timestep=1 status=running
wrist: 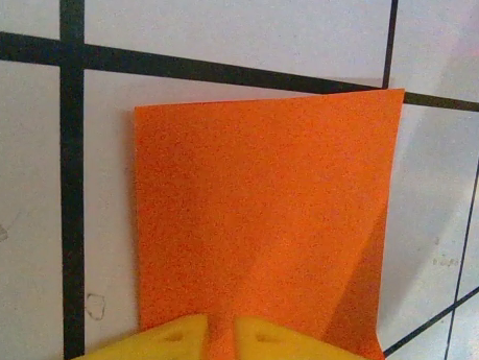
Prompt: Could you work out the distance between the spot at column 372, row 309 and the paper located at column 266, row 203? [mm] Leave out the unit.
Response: 78

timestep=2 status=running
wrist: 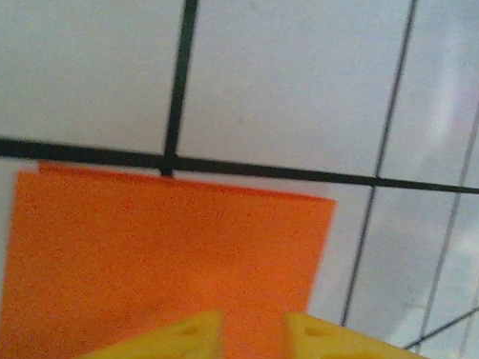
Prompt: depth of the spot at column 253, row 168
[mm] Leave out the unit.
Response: 113

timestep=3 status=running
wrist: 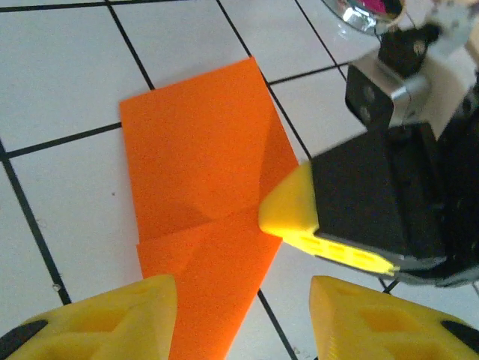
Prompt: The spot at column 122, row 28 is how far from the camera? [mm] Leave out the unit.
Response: 225

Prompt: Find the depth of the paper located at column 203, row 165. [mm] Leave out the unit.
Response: 196

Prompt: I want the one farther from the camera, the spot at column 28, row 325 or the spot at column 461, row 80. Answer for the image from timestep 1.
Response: spot at column 461, row 80

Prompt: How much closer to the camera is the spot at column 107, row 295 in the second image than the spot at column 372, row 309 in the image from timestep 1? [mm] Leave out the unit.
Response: 63

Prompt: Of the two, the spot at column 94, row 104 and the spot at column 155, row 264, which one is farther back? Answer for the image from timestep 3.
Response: spot at column 94, row 104

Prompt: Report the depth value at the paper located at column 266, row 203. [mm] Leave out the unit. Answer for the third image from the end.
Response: 100

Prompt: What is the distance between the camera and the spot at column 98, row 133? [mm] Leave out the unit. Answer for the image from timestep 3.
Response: 191

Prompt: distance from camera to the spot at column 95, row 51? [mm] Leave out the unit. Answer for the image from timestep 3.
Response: 209

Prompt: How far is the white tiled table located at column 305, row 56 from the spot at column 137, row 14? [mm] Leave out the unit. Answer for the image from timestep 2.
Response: 55

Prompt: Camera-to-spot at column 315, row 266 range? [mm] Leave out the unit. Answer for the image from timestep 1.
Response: 120

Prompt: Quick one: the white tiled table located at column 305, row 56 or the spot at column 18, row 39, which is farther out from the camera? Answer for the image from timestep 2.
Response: white tiled table located at column 305, row 56

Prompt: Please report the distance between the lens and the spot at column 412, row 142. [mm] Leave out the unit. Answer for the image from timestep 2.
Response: 174

